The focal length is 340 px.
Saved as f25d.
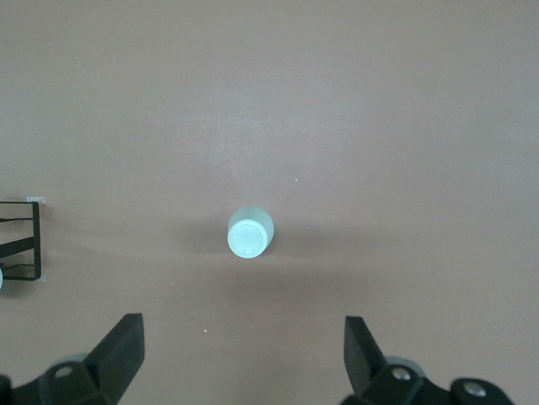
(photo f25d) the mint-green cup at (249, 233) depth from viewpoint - 18.9 inches
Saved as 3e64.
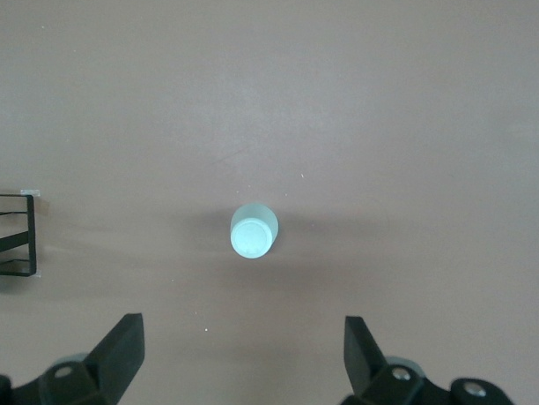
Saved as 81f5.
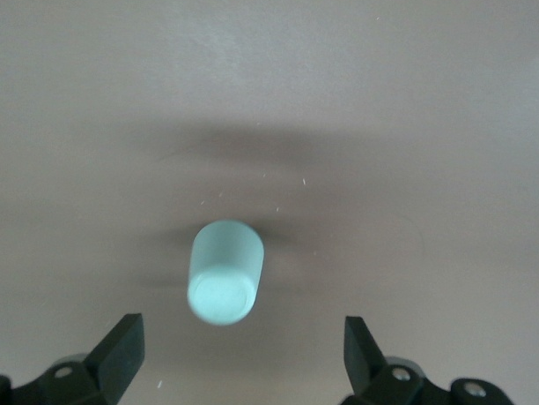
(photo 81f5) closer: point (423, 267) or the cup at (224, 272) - The cup at (224, 272)
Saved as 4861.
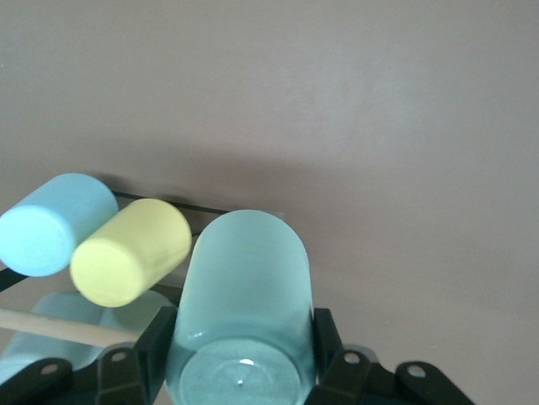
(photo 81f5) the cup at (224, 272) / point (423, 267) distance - 9.3 inches
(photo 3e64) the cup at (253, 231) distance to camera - 18.0 inches
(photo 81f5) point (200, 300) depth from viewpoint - 11.1 inches
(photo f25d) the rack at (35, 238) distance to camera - 22.3 inches
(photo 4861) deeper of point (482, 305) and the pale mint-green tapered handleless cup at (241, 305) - Point (482, 305)
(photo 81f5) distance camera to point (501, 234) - 14.7 inches
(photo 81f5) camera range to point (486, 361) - 16.9 inches
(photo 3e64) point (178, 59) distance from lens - 20.2 inches
